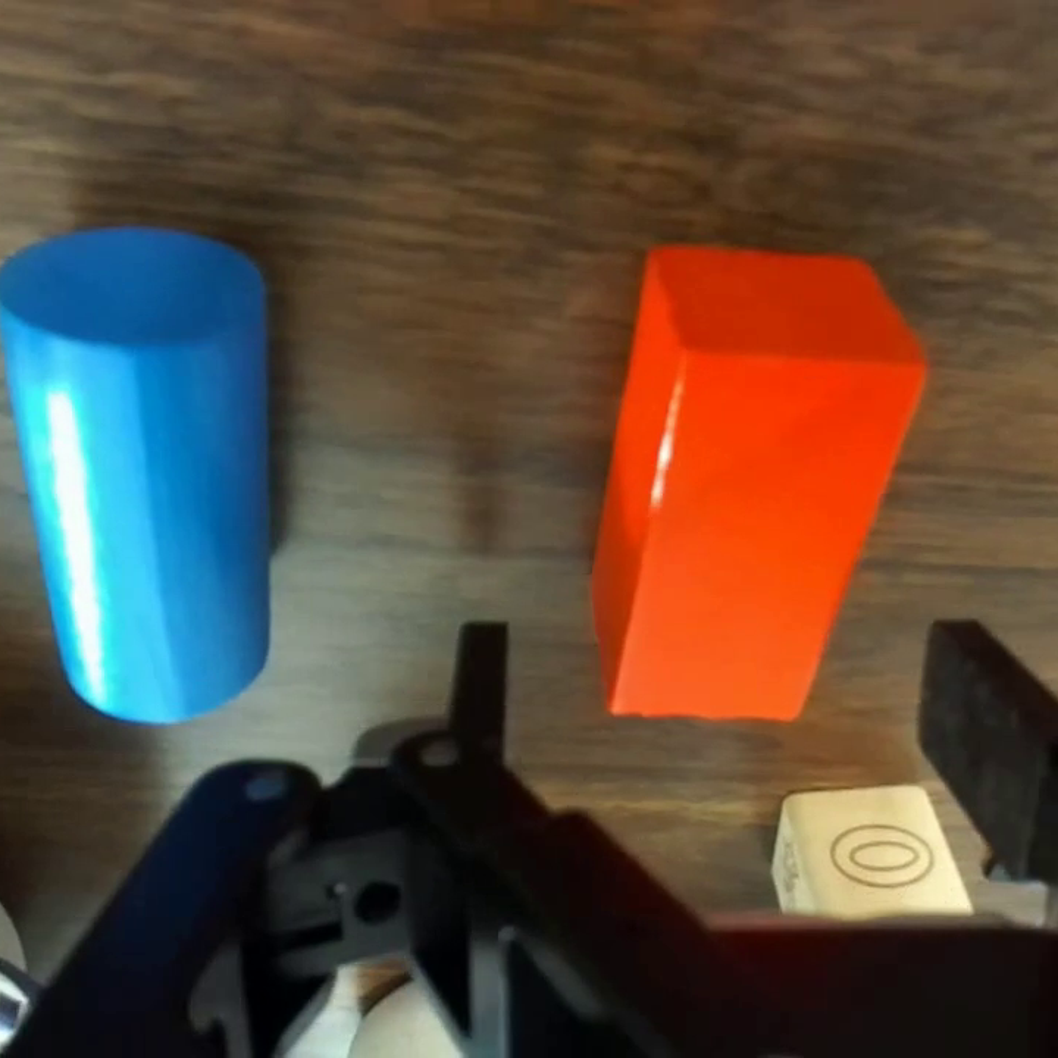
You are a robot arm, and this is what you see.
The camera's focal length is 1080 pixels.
Need to know how long the blue cylinder is before moving on. Give it in centimeters. A rough figure will do. My estimate is 7 centimeters.
At what distance from the camera does the wooden block at <864, 857> appear in centimeters? A rough figure will do. 21 centimeters from the camera.
Hey, how wide's the blue cylinder in centimeters? A rough figure will do. Somewhere near 3 centimeters.
How far does the orange block at <779, 369> lie from the point of view of this shot in centimeters? A rough figure will do. About 12 centimeters from the camera.
